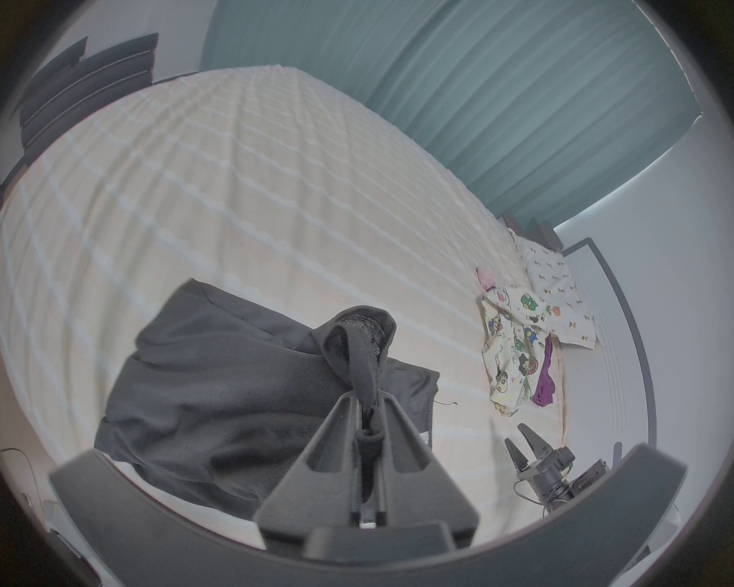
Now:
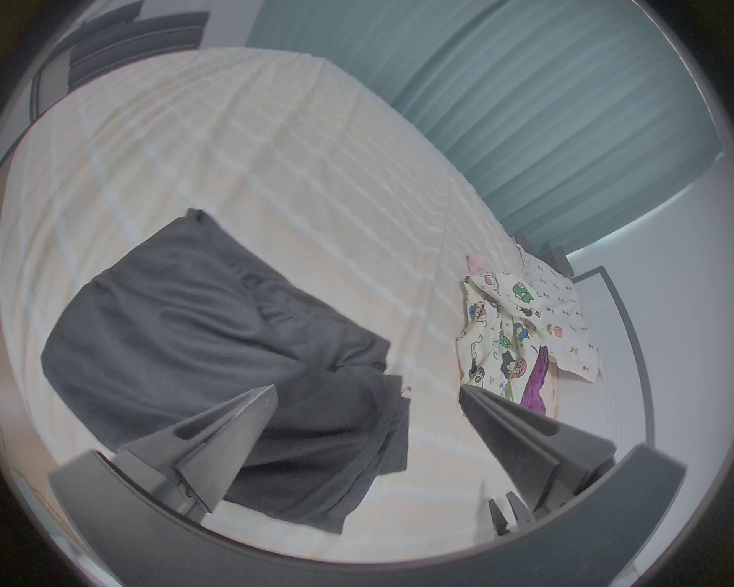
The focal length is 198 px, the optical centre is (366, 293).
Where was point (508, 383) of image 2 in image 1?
[526, 379]
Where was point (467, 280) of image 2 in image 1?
[483, 298]
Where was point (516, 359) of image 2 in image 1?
[529, 358]
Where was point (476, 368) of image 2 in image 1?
[500, 372]
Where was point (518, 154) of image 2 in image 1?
[500, 139]
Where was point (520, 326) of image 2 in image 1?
[529, 330]
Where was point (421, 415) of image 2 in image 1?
[466, 419]
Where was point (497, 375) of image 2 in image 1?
[516, 374]
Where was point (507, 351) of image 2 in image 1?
[522, 353]
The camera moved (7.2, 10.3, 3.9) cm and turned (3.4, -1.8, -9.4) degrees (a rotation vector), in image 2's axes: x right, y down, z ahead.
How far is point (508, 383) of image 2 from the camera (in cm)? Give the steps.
Same point in image 1: (526, 379)
Lens distortion: too large to triangulate
Estimated depth ≈ 26.9 cm
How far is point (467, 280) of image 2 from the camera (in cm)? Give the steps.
Same point in image 1: (483, 298)
Lens distortion: too large to triangulate
Estimated depth ≈ 37.9 cm
